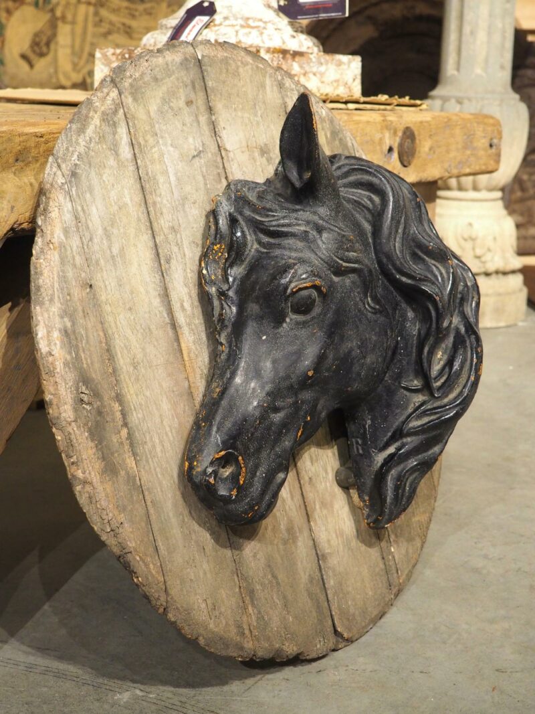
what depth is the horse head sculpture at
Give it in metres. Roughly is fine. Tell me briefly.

The camera is 1.5 meters from the horse head sculpture.

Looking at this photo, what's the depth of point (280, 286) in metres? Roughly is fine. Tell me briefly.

1.4 meters from the camera.

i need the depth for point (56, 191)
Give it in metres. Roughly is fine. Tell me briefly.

Around 1.4 meters.

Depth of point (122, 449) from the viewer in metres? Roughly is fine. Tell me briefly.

Approximately 1.5 meters.

